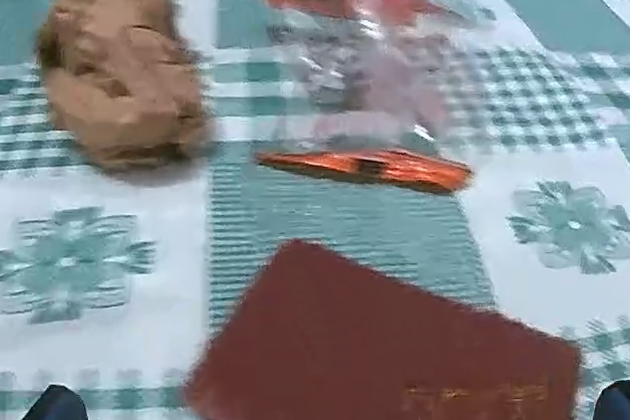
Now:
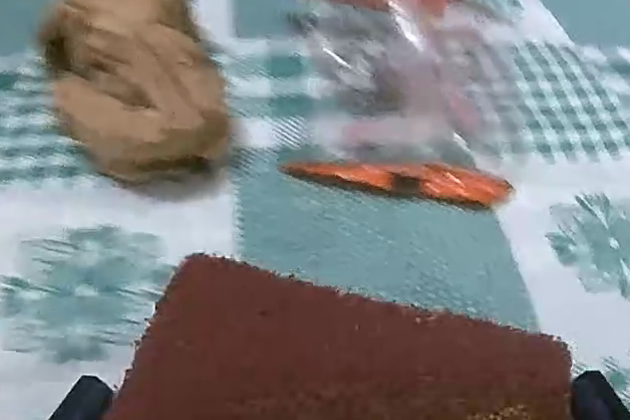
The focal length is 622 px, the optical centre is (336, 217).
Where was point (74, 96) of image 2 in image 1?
[62, 90]
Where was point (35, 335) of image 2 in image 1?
[22, 300]
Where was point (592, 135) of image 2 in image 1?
[557, 128]
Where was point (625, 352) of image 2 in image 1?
[583, 322]
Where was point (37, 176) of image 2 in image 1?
[30, 166]
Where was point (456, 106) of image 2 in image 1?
[424, 103]
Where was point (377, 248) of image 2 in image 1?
[340, 227]
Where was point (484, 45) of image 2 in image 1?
[454, 51]
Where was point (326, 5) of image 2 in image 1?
[304, 16]
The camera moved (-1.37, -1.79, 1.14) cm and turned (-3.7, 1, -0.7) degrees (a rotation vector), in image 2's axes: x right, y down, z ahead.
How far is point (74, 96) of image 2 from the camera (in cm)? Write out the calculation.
Match in image 1: (62, 90)
Lens distortion: too large to triangulate
Depth by eye ≈ 16.2 cm
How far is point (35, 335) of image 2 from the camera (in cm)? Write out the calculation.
Match in image 1: (22, 300)
Lens distortion: too large to triangulate
Depth by eye ≈ 13.9 cm
